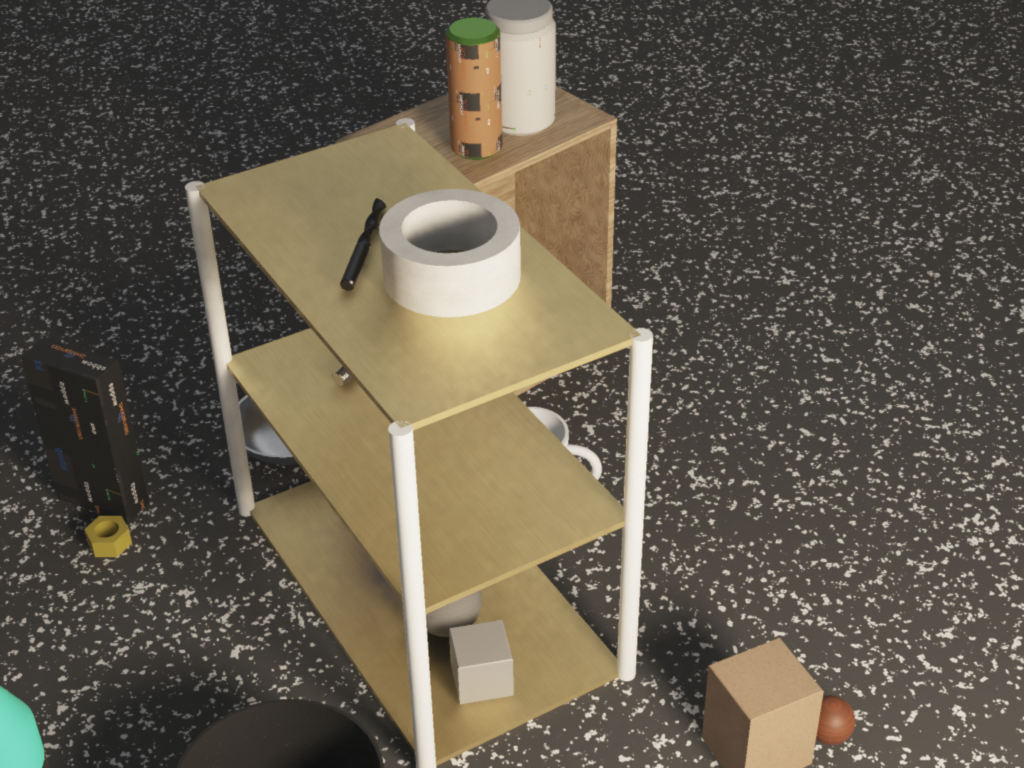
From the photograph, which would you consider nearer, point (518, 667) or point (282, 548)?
point (518, 667)

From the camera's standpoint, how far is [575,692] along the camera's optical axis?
1451 mm

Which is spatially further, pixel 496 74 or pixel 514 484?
pixel 496 74

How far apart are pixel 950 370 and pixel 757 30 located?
2.826 feet

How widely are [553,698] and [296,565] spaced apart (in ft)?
0.996

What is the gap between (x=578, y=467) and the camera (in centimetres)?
140.0

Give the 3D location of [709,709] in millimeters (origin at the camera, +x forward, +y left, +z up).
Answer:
(1381, -170, -281)

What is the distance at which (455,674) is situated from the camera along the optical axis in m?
1.444

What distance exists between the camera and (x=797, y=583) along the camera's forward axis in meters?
1.561

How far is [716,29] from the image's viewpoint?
97.97 inches

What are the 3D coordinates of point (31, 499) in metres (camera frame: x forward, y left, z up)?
(1.671, 0.502, -0.121)

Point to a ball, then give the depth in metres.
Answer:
(835, 720), 1.382 metres

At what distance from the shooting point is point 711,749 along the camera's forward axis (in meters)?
1.402

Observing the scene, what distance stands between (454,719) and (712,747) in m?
0.229

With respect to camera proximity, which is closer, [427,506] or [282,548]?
[427,506]

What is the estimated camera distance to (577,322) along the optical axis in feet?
4.081

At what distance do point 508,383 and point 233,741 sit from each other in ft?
1.339

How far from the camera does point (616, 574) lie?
1.574 metres
